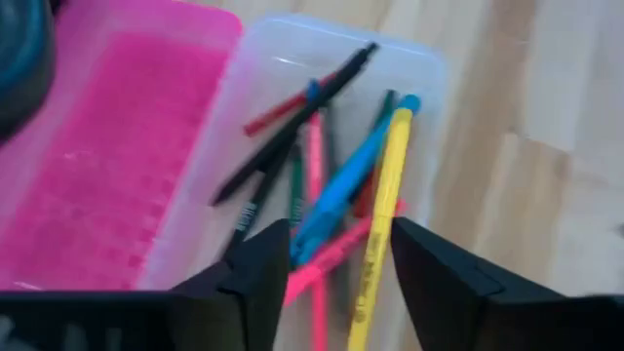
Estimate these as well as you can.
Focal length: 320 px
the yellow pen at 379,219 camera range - 18.3 centimetres
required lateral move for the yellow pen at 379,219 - right
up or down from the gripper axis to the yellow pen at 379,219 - down
